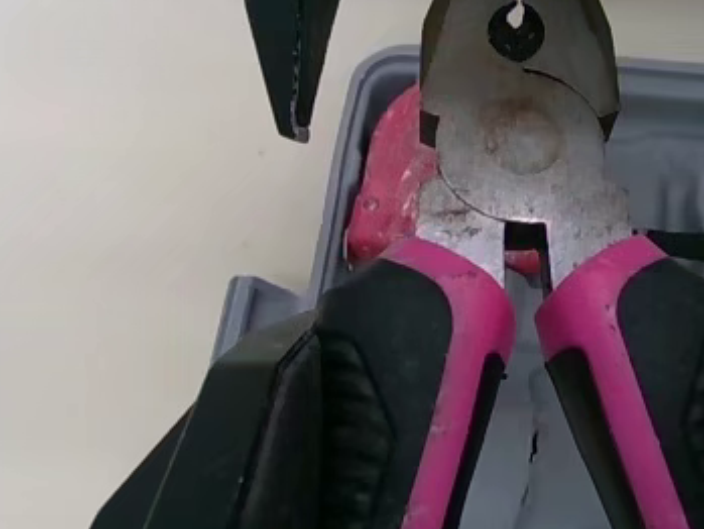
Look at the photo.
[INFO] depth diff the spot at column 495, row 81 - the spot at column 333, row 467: 23 millimeters.
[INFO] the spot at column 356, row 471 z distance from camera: 76 millimeters.
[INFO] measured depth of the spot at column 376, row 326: 85 millimeters.
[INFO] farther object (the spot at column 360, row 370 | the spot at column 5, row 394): The spot at column 5, row 394.
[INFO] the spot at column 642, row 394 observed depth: 77 millimeters.
